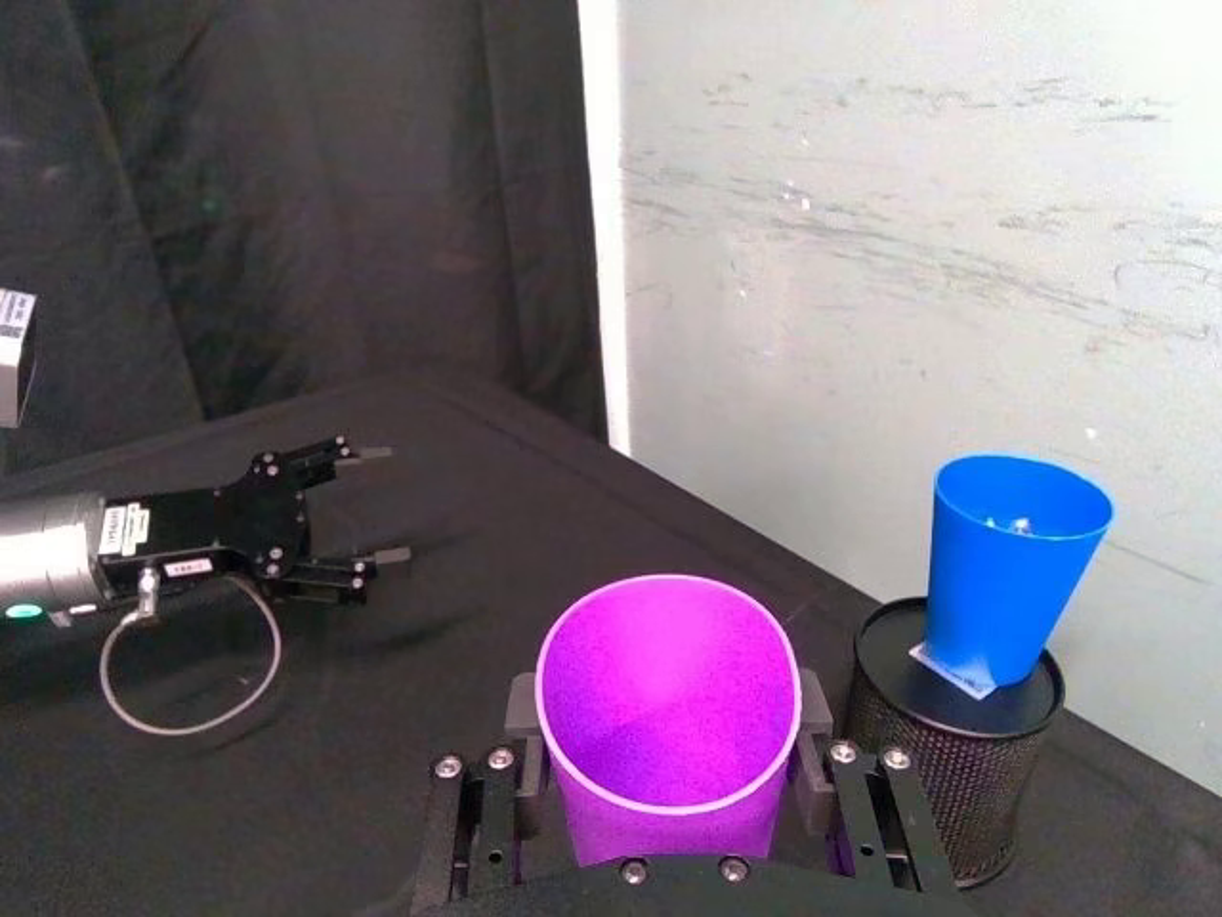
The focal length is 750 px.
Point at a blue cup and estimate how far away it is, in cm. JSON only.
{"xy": [999, 562], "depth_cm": 27.7}
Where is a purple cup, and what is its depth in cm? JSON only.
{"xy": [669, 692], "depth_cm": 17.3}
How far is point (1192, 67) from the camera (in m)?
0.488
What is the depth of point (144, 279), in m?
0.718
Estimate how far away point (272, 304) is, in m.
0.811
